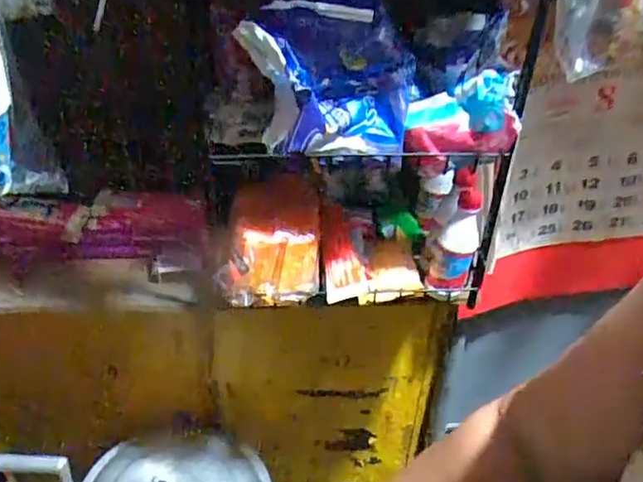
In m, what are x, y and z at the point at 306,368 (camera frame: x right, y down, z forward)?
(-0.027, 0.220, 1.041)

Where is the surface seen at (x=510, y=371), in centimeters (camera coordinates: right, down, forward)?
(31.6, 21.9, 102.2)

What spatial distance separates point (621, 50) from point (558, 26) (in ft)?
0.23

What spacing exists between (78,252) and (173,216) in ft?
0.44

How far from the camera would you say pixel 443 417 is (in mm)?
1099

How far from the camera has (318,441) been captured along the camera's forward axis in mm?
1156

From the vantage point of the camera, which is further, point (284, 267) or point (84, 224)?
point (84, 224)

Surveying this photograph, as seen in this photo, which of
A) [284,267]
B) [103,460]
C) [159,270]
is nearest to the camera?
[284,267]

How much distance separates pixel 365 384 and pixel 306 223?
0.42m

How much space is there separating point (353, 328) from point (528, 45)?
522 millimetres

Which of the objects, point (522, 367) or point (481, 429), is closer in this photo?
point (481, 429)

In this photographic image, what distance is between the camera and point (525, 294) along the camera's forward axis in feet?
3.05

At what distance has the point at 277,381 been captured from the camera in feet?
3.48

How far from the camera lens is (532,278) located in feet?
3.00

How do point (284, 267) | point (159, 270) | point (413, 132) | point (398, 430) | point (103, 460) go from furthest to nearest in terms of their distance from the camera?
point (398, 430)
point (103, 460)
point (159, 270)
point (284, 267)
point (413, 132)

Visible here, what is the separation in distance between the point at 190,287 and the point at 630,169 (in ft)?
1.94

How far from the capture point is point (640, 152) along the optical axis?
31.57 inches

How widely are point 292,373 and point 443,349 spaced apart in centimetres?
26.0

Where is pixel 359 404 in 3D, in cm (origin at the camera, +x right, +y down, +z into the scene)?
(6.8, 29.7, 109.8)

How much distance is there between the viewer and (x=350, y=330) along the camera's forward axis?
990 millimetres

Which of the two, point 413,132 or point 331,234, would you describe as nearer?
point 413,132

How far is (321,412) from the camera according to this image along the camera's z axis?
1.11 m

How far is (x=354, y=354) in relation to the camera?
3.353 feet
